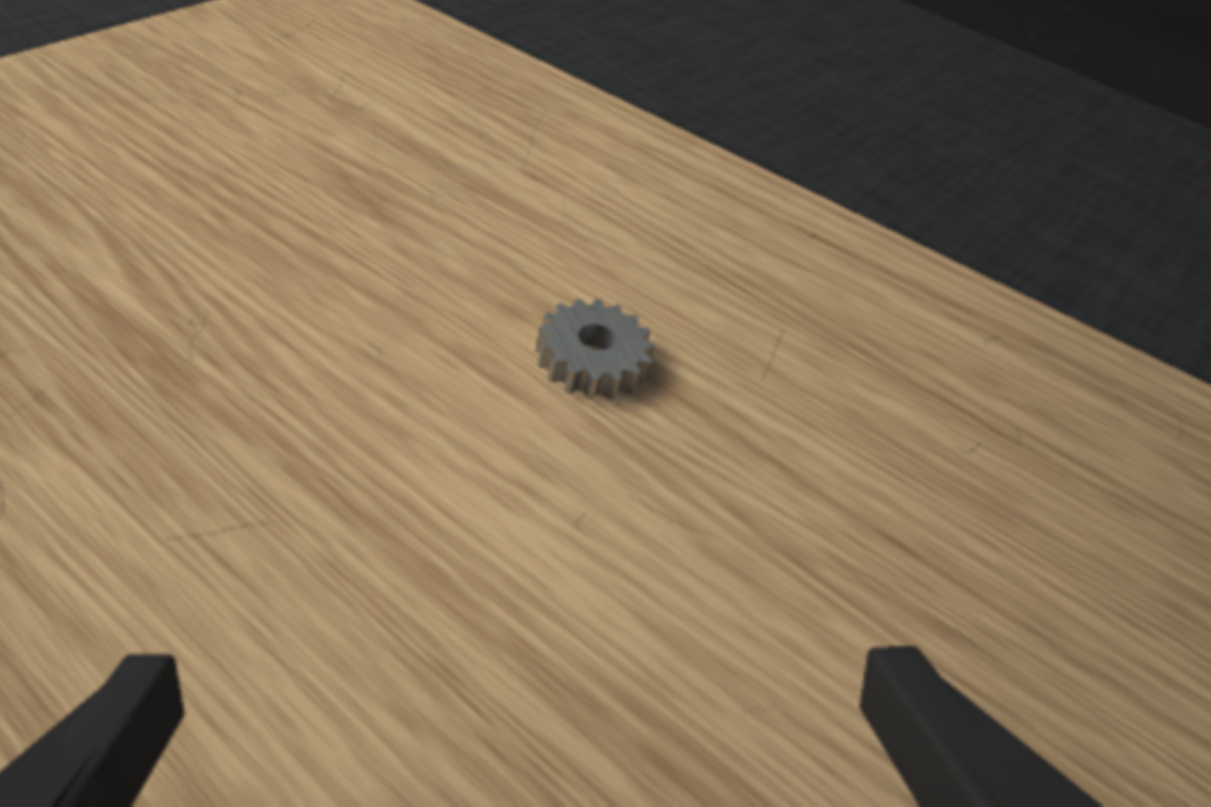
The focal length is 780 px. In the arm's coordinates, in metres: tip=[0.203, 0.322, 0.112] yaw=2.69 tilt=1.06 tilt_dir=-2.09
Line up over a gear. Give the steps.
Gear: pixel (589, 364)
Going straight down, the gripper lands at: (493, 772)
Gap right in the image ≈ 0.021 m
Gap up in the image ≈ 0.091 m
Image right, in the arm's axes = (cos(yaw), sin(yaw)) = (cos(2.69), sin(2.69)) = (-0.900, 0.436)
Image up, in the arm's axes = (-sin(yaw), cos(yaw)) = (-0.436, -0.900)
Move = gap right · image right + gap up · image up = 0.021 · (-0.900, 0.436) + 0.091 · (-0.436, -0.900) = (-0.059, -0.073) m
Goal = tip + move = (0.203, 0.322) + (-0.059, -0.073) = (0.144, 0.249) m
Length of the move = √((-0.059)² + (-0.073)²) = 0.094 m
Lined up already (within 0.02 m)? 0.094 ≥ 0.02, so no
